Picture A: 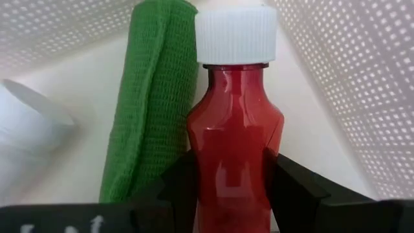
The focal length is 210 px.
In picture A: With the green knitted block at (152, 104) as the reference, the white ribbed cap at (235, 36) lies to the right in the picture.
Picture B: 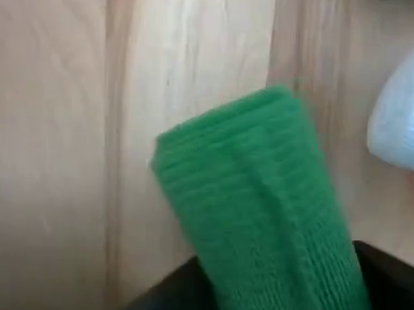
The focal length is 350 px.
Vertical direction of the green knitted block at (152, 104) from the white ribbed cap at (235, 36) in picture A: down
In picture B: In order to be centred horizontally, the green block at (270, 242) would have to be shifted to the left.
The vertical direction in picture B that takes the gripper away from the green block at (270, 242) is down.
